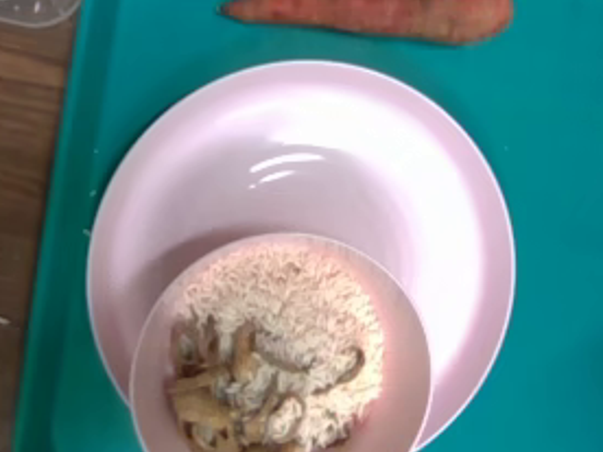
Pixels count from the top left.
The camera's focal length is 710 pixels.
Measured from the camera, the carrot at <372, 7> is 0.29 metres away.
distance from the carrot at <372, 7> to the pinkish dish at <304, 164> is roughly 0.07 metres
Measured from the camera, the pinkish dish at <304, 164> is 0.32 metres away.
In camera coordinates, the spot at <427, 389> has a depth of 0.31 metres.
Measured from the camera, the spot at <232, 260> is 0.31 metres away.
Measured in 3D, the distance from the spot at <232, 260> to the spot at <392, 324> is 0.07 metres.
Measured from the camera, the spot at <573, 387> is 0.36 metres away.
